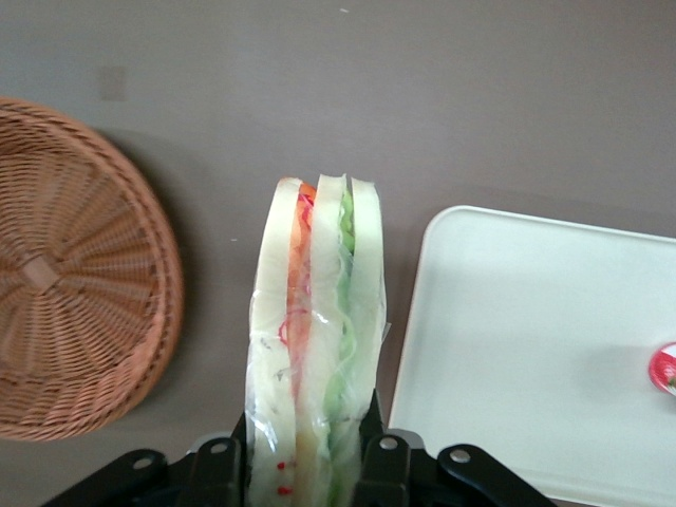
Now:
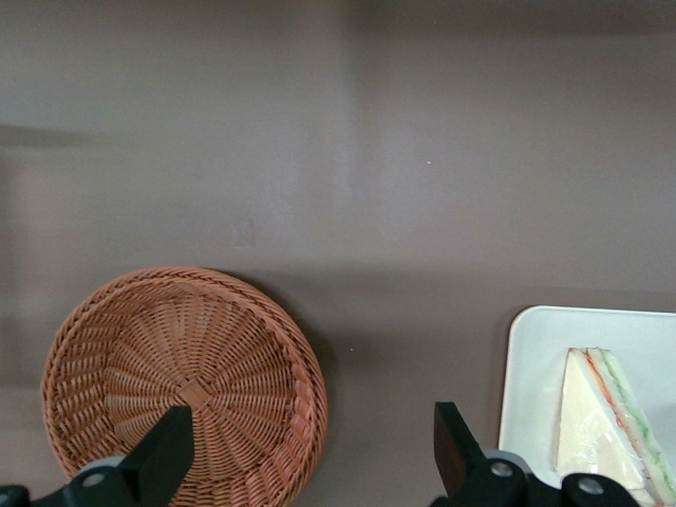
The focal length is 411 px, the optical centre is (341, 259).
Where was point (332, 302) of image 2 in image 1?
[214, 179]
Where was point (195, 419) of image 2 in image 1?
[41, 302]
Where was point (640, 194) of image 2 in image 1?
[604, 79]
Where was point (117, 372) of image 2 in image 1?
out of view
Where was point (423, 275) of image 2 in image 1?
[326, 155]
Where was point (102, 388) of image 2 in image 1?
out of view
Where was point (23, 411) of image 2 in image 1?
out of view
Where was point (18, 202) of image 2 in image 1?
out of view
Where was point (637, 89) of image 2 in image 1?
out of view
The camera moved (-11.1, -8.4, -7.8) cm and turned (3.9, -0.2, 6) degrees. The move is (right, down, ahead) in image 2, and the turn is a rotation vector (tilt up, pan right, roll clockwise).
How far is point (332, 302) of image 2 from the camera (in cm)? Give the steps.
In image 1: (214, 179)
Lens distortion: small
With the camera's turn undone = (214, 179) rotated by (-3.9, 0.2, -6) degrees = (211, 221)
Disparity in x = 211 - 332 = -121 px
Pixels from centre = 211 - 341 = -130 px
Depth = (focal length · move right - pixels from centre · move ahead) / disparity = (411 · (-11.1) - (-130) · (-7.8)) / (-121) = (-4562.1 - 1014) / (-121) = -5576.1 / (-121) = 46.1 cm
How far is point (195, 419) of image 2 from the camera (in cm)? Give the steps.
In image 1: (41, 302)
Lens distortion: small
With the camera's turn undone = (41, 302) rotated by (-3.9, 0.2, -6) degrees = (47, 362)
Disparity in x = 47 - 195 = -148 px
Pixels from centre = 47 - 341 = -294 px
Depth = (focal length · move right - pixels from centre · move ahead) / disparity = (411 · (-11.1) - (-294) · (-7.8)) / (-148) = (-4562.1 - 2293.2) / (-148) = -6855.3 / (-148) = 46.3 cm
